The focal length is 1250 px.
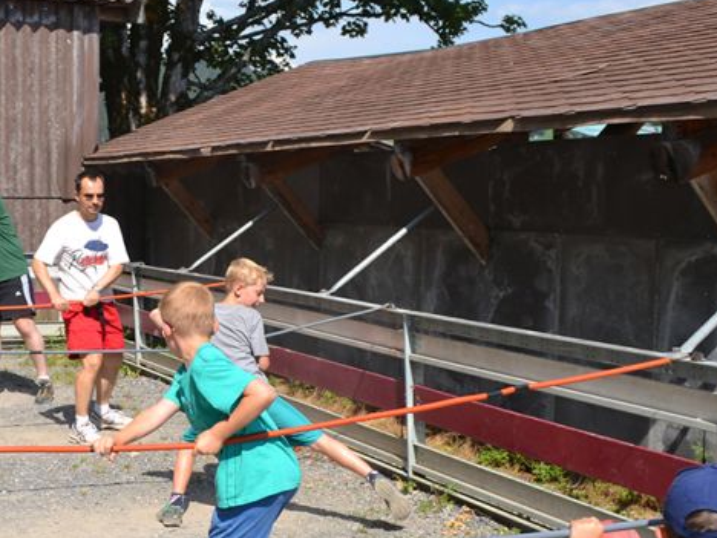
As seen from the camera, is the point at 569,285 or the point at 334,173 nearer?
the point at 569,285

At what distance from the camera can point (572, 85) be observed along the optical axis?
29.9ft

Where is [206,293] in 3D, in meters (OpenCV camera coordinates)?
(-0.56, 0.09, 4.53)

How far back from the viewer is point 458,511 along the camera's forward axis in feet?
24.4

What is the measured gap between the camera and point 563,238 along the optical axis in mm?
9288

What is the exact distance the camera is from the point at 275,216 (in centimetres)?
1338

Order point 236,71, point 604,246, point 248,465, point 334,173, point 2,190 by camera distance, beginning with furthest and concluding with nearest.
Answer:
point 236,71 → point 2,190 → point 334,173 → point 604,246 → point 248,465

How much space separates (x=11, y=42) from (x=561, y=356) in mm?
9865

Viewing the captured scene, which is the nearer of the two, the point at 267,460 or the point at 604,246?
the point at 267,460

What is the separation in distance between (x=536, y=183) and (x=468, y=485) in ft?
9.44

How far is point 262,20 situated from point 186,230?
10.1 meters

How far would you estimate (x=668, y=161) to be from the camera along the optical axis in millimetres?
7745

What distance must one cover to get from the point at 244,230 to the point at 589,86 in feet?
16.8

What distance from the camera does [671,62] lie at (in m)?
8.78

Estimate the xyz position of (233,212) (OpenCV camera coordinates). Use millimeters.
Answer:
(-1442, -657, 14354)

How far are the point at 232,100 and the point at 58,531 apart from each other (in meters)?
10.6

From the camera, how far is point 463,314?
1026cm

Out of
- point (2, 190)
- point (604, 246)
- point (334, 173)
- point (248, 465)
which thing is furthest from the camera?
point (2, 190)

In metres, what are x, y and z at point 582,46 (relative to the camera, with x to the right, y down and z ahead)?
(1.92, -1.92, 11.19)

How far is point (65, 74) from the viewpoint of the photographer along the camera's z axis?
15.7 meters

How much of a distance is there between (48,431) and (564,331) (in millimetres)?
3982

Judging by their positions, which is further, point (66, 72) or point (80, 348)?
point (66, 72)

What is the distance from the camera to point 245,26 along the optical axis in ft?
80.1
